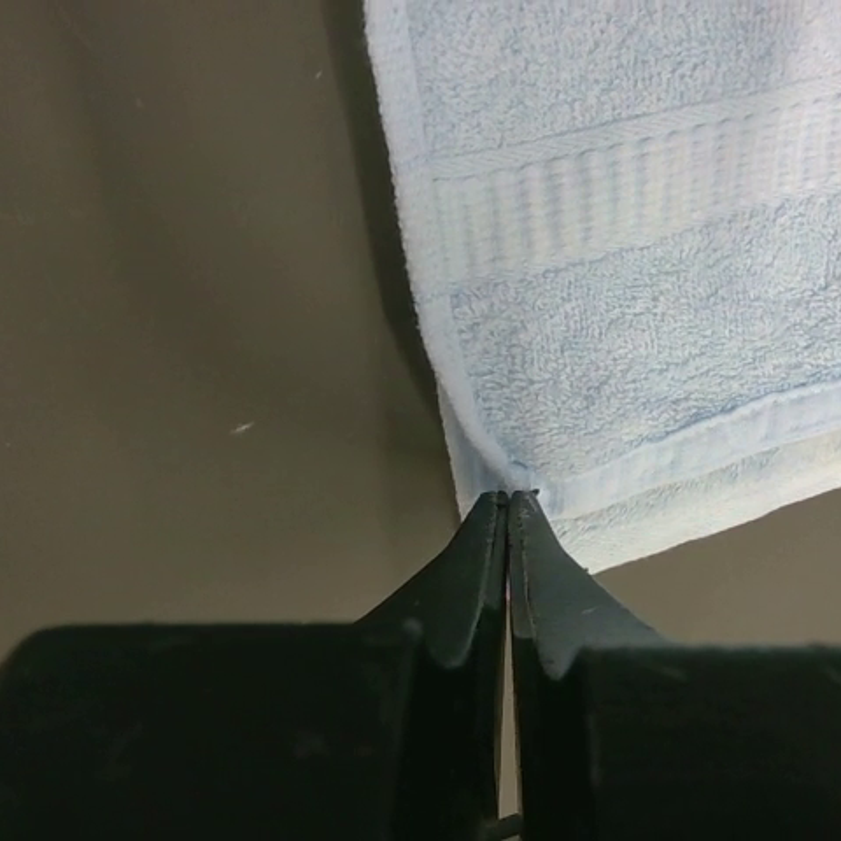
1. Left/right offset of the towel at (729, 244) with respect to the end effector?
Around 4.7 cm right.
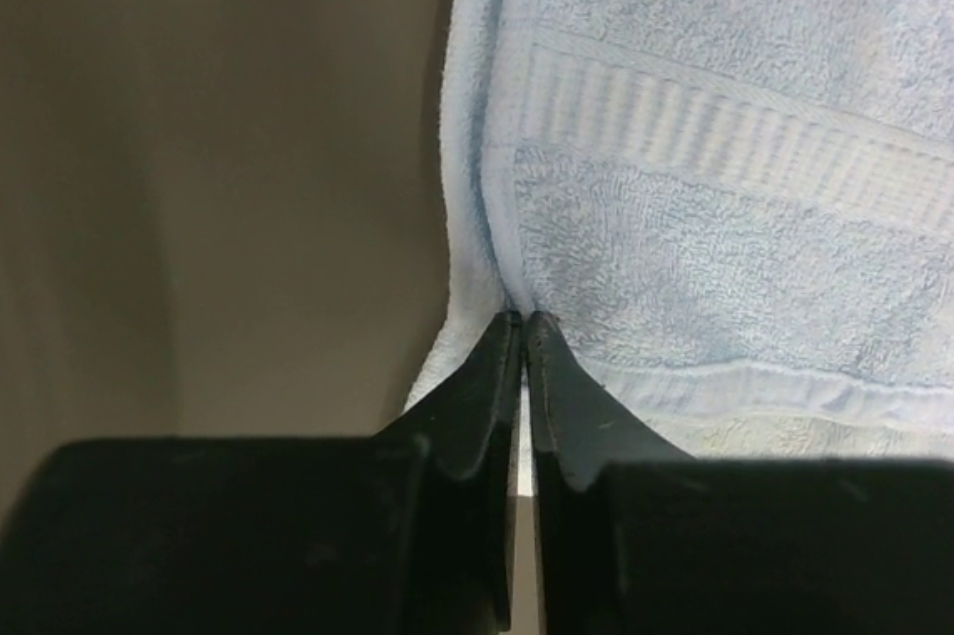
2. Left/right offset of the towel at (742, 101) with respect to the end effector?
Around 4.9 cm right.
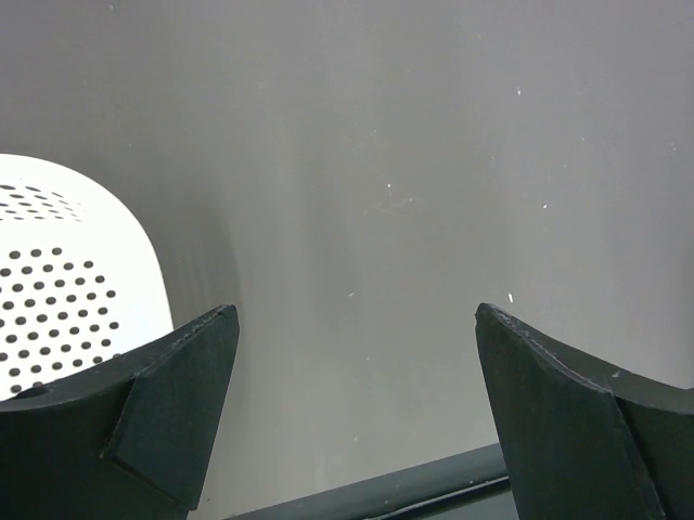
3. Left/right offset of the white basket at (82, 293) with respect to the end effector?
Around 18.2 cm left.
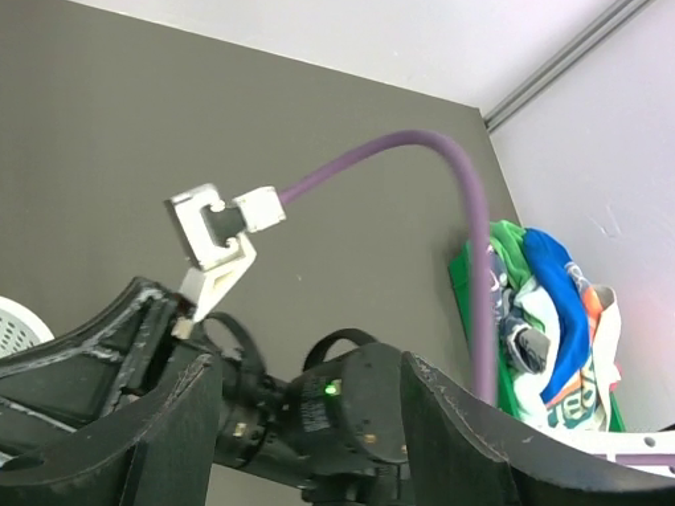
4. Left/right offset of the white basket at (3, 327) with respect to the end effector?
Around 27.1 cm left.
